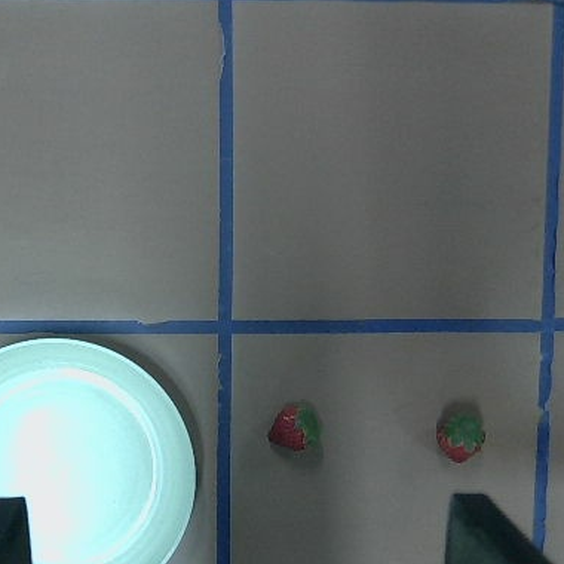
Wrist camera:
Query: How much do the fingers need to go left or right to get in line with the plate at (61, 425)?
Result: left: 11.0 cm
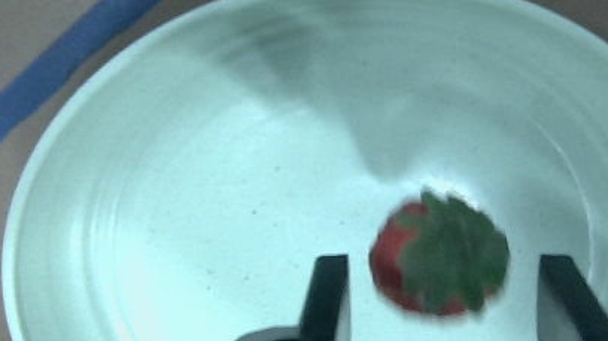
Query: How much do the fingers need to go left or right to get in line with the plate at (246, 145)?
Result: left: 5.3 cm
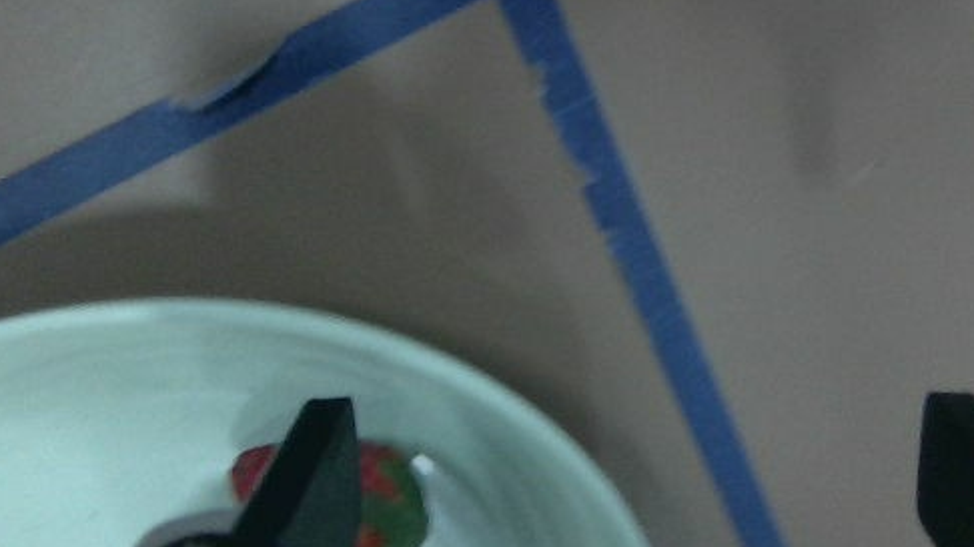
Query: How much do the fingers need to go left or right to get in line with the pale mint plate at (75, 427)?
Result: left: 10.1 cm
